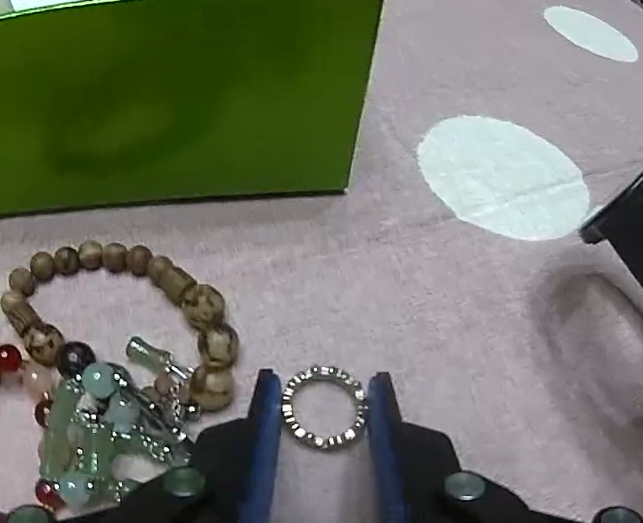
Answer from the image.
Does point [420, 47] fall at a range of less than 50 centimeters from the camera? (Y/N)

Y

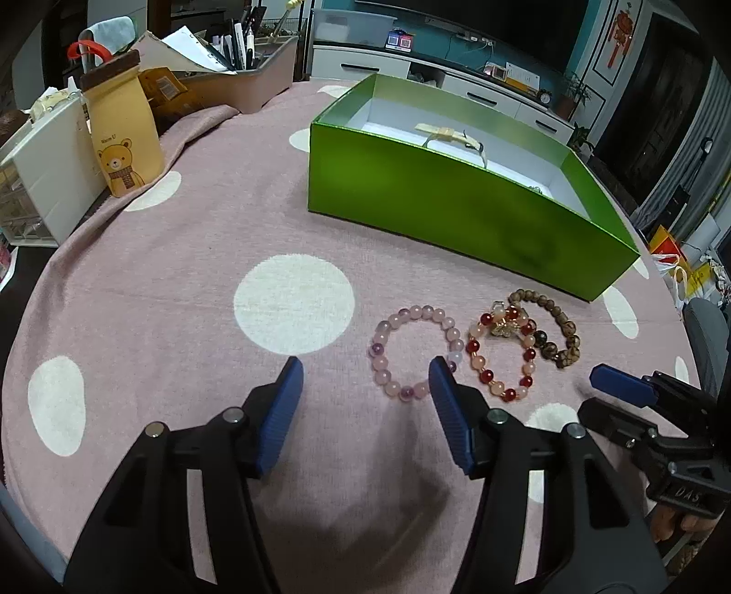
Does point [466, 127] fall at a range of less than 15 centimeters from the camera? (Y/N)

N

